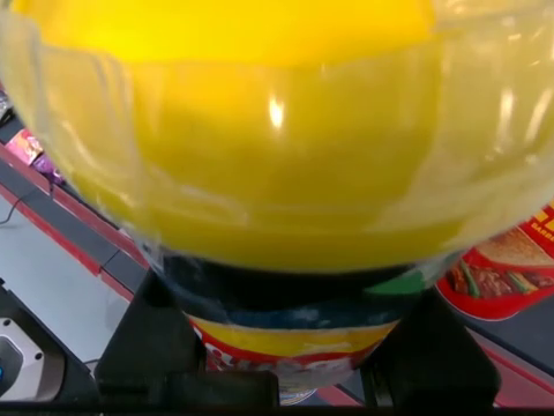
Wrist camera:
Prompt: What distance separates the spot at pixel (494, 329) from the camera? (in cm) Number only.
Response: 26.9

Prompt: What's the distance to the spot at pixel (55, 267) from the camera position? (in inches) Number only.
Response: 47.2

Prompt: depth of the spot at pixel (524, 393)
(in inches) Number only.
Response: 10.5

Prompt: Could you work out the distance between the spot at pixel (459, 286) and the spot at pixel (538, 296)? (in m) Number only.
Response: 0.041

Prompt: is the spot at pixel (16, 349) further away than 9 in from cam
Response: Yes

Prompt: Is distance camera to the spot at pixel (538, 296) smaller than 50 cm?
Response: Yes

